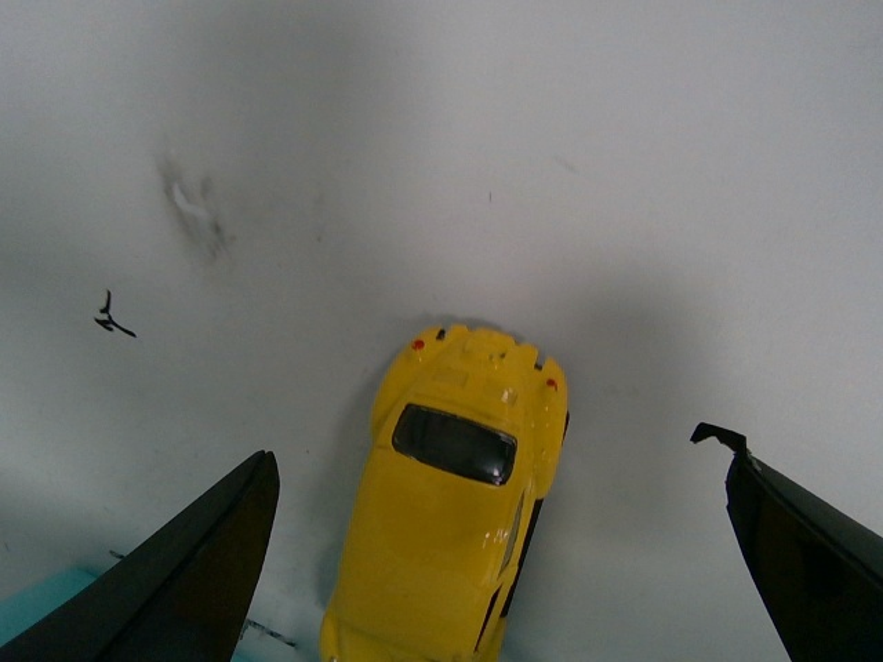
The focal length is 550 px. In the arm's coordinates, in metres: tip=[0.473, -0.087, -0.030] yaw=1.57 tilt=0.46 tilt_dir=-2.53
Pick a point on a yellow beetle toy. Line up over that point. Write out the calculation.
Yellow beetle toy: pixel (449, 517)
Spot straight below the gripper: (501, 431)
Error right in the picture ≈ -0.009 m
Error up in the picture ≈ -0.017 m
Picture right, in the arm's axes = (cos(yaw), sin(yaw)) = (cos(1.57), sin(1.57)) = (0.001, 1.000)
Picture up, in the arm's axes = (-sin(yaw), cos(yaw)) = (-1.000, 0.001)
Move = error right · picture right + error up · picture up = -0.009 · (0.001, 1.000) + (-0.017) · (-1.000, 0.001) = (0.017, -0.009) m
New position = tip + move = (0.473, -0.087) + (0.017, -0.009) = (0.490, -0.096) m
Length of the move = √(0.017² + (-0.009)²) = 0.019 m
Lined up before the move (within 0.02 m)? 0.019 < 0.02, so yes
